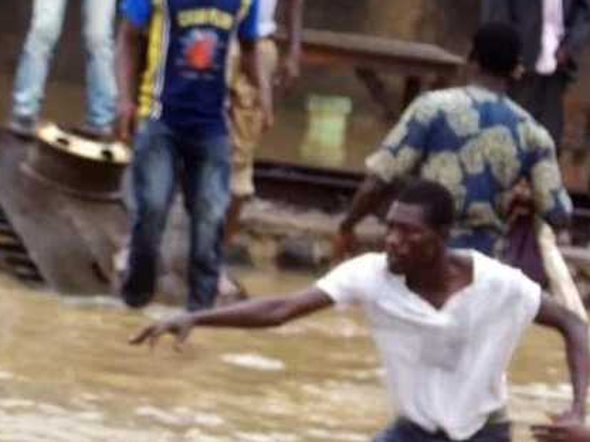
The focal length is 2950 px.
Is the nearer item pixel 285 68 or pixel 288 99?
pixel 285 68

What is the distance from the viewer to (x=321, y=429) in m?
11.4

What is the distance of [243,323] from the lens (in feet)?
30.7

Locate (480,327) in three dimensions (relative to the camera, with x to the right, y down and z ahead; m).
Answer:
(0.60, 0.35, 9.55)

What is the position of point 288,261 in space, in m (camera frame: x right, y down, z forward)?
(-0.03, 0.21, 15.66)

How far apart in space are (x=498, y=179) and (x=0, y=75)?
14.3 m

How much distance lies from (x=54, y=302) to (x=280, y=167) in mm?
3784

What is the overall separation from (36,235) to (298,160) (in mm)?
7078

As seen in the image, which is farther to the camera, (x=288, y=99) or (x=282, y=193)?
(x=288, y=99)

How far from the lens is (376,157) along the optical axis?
10.7 m

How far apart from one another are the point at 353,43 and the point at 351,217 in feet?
21.3

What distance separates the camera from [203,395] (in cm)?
1188

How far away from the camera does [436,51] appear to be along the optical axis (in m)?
17.8

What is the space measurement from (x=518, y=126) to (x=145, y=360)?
8.32 feet

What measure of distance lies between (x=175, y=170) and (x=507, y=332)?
3682mm

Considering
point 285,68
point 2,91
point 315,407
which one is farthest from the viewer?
point 2,91

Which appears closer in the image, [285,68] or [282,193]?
[285,68]

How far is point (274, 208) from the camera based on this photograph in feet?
53.4

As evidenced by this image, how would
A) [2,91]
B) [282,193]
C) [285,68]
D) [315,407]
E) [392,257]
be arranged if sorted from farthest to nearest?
[2,91]
[282,193]
[285,68]
[315,407]
[392,257]

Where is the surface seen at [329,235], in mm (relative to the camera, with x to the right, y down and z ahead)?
(183, 79, 15648)

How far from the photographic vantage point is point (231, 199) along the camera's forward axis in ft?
48.2

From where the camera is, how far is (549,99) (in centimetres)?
1520

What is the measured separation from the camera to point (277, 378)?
41.2 feet
